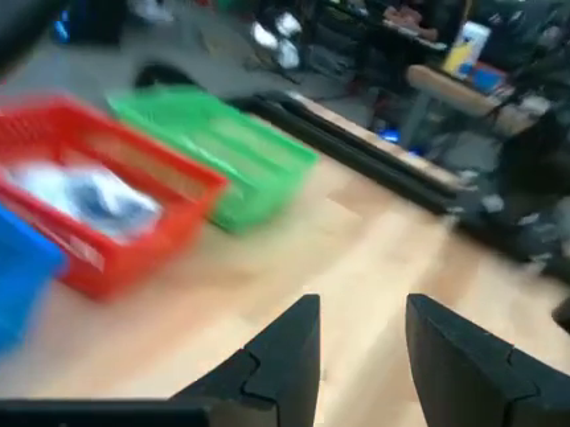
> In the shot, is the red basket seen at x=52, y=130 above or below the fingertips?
above
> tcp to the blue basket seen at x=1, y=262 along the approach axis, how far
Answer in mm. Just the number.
95
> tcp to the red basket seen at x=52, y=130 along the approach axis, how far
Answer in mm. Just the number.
229
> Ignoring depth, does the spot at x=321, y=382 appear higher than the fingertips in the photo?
no
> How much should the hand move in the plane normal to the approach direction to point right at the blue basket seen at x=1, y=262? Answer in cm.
17.0 left, 2.5 down
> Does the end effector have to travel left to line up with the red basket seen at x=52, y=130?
yes
